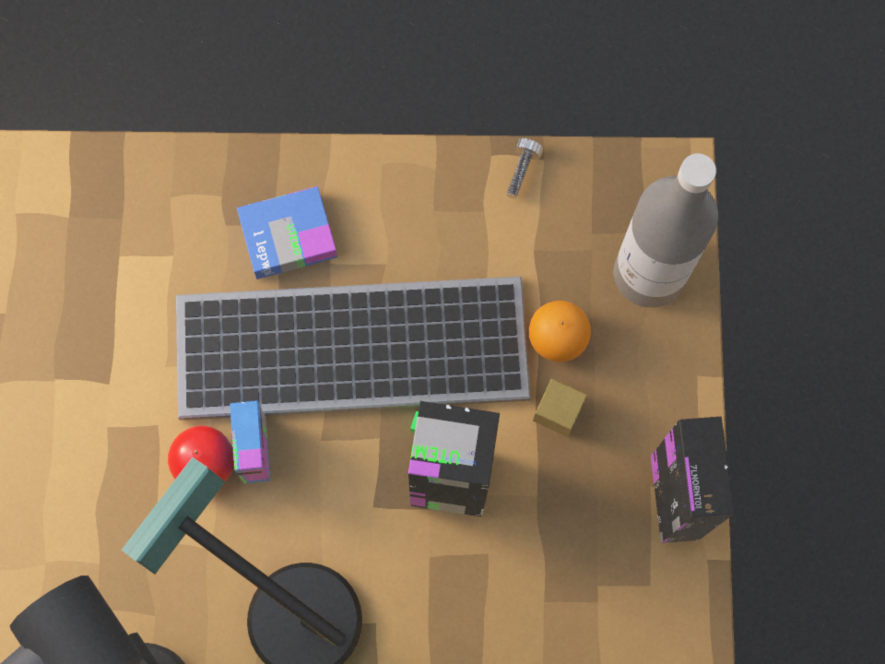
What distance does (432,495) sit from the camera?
146.7 cm

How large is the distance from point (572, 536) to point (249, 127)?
1.113 m

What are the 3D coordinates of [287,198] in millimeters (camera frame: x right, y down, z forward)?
(-162, -139, 1608)

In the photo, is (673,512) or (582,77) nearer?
(673,512)

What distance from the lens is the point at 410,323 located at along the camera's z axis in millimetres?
1588

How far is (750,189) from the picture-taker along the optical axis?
7.906 feet

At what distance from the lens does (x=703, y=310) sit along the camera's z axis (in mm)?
1610

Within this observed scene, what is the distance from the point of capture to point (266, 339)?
1.579 meters

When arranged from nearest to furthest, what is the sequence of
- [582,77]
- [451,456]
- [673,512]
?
[451,456], [673,512], [582,77]

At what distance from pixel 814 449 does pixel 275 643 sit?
3.560 ft

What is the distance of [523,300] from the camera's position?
1.598m

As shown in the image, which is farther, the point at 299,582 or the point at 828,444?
the point at 828,444

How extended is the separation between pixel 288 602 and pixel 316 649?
284mm

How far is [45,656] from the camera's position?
1062mm

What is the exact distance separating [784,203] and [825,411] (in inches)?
13.12

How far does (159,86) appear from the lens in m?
2.445

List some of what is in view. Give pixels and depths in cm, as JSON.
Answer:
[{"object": "box", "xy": [287, 232], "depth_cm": 159.8}]

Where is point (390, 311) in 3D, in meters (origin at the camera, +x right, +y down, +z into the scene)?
(-0.054, -0.021, 1.588)
